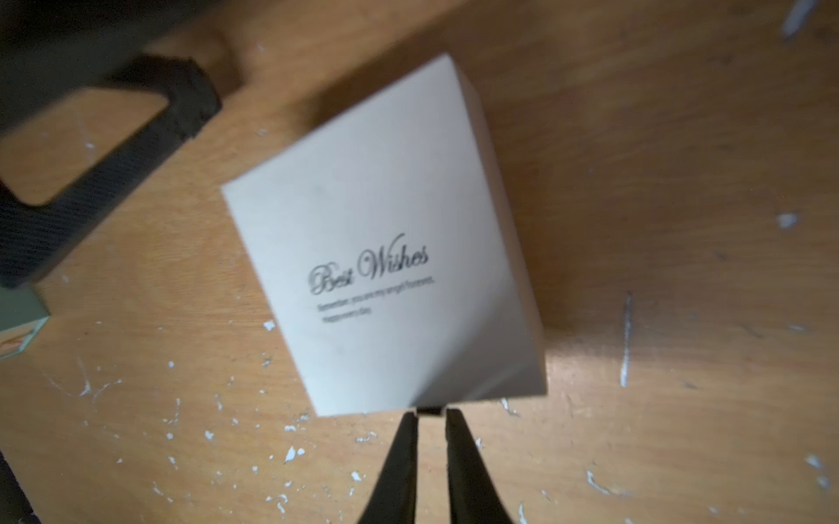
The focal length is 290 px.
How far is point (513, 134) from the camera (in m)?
0.092
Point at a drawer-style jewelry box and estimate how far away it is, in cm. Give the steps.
Pixel: (386, 235)
Edge pixels: (337, 116), (457, 401)
Apparent span = sqrt((457 - 337)^2 + (401 - 116)^2) = 309 px
Physical span ≈ 7.9 cm
Distance from the camera = focal length * physical span / apparent span = 290 * 7.9 / 309 = 7.4 cm
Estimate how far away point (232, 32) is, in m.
0.116
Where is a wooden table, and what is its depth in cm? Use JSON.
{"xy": [681, 226], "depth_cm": 8.4}
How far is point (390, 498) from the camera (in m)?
0.063
